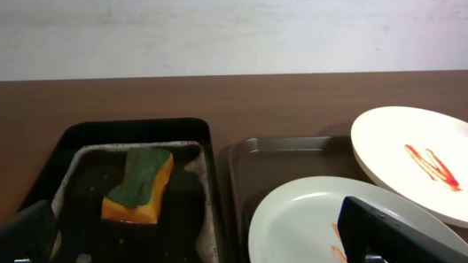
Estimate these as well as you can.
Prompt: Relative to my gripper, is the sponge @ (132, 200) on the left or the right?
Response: left

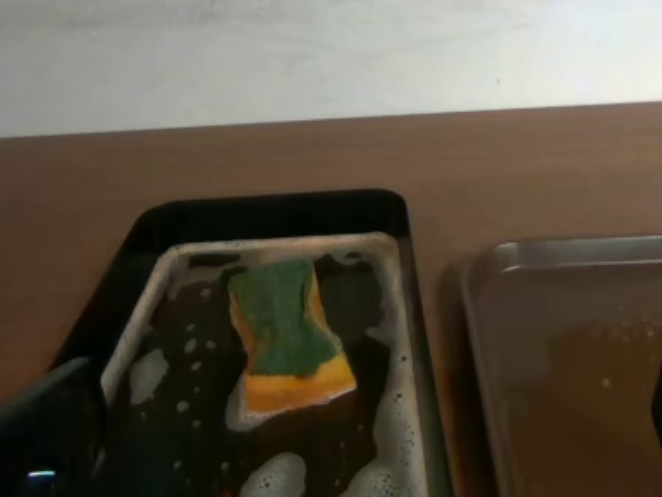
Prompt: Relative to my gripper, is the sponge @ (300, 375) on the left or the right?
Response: left

